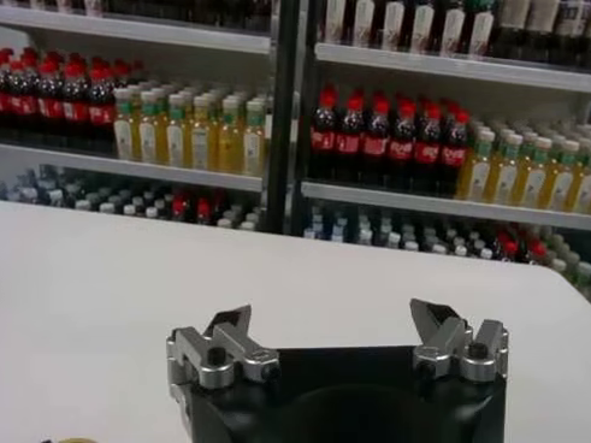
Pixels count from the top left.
I need the actual distance from the point at <346, 19> to the point at <467, 59>, not the on-screen one. -> 318 millimeters
What depth would a depth sensor at the camera report for the point at <467, 59>? -> 951 millimeters
Which one is closer up, the point at <176, 76> or the point at <346, 19>? -> the point at <346, 19>
Please determine how far apart the point at <426, 122> and the point at <105, 98> are. -> 866 millimeters
